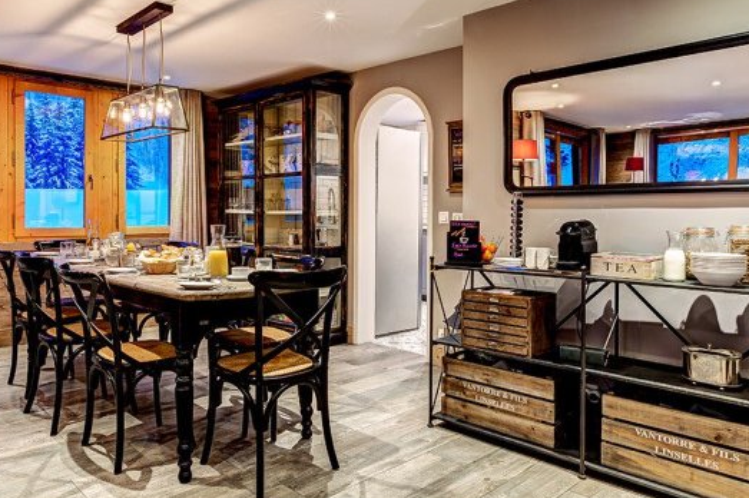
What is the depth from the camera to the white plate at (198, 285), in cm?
270.3
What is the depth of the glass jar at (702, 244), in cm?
265.4
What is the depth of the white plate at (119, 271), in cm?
332.2
